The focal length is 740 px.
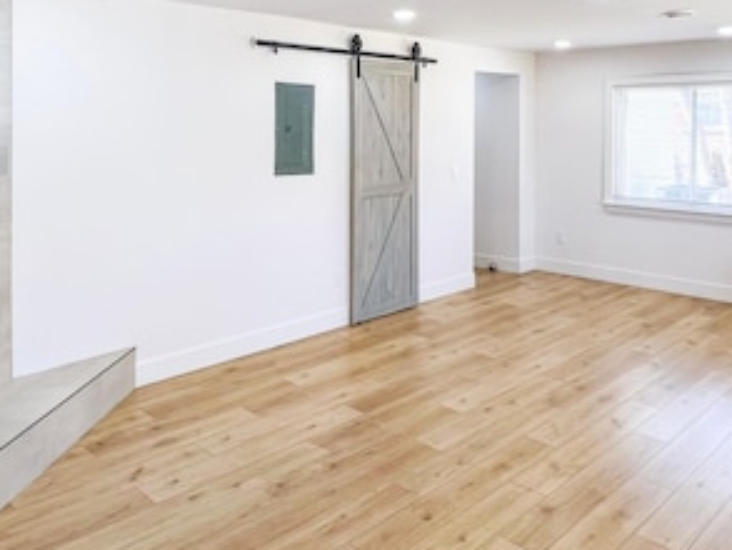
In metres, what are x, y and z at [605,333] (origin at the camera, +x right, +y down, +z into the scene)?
(1.85, 0.44, 5.76)

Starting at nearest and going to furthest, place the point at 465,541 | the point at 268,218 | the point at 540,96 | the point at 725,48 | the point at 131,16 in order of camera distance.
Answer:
the point at 465,541
the point at 131,16
the point at 268,218
the point at 725,48
the point at 540,96

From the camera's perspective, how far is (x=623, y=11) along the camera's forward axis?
4829 millimetres

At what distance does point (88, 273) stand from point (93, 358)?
49 centimetres

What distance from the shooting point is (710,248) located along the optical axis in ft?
22.4

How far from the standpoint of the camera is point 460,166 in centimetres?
693

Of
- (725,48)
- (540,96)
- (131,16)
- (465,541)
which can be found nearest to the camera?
(465,541)

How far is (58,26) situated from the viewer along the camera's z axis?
13.1 ft

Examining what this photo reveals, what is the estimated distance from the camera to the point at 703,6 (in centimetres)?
461

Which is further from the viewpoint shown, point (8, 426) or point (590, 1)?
point (590, 1)

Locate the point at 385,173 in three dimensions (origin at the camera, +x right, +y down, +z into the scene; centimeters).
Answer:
(17, -85, 609)

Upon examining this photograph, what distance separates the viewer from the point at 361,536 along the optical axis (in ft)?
9.72

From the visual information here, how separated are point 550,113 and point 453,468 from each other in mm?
5195

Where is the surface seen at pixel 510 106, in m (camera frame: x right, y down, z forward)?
(1.53, -1.79, 7.71)

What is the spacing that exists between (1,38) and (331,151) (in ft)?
8.09

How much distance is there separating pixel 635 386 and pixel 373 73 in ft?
10.0

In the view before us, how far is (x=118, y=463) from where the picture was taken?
3.57 m

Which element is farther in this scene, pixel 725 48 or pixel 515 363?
pixel 725 48

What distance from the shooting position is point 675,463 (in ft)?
11.7

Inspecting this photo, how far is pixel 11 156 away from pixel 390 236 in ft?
10.4

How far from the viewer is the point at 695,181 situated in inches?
273

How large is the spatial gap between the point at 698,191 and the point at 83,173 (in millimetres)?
5473

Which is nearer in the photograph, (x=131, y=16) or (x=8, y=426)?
(x=8, y=426)
